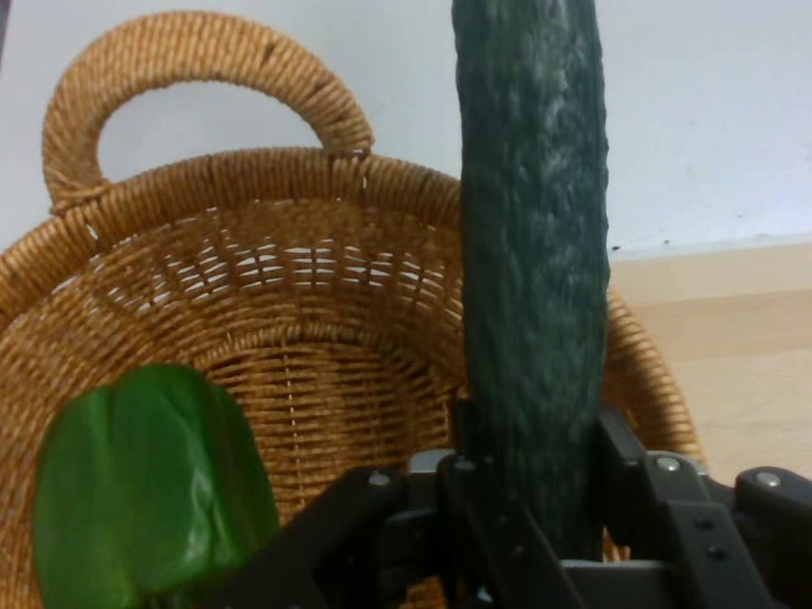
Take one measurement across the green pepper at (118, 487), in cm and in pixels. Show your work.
True size ≈ 7.7 cm
Endpoints: (36, 487), (270, 487)
Size in pixels = 270 - 36 = 234 px
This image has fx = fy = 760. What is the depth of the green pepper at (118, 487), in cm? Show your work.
Depth = focal length * true size / size in pixels = 760 * 7.7 / 234 = 25.0 cm
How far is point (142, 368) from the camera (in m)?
0.261
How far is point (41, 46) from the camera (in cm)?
38.0
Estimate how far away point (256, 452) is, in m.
0.286
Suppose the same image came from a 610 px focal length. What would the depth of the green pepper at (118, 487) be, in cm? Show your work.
Depth = focal length * true size / size in pixels = 610 * 7.7 / 234 = 20.1 cm
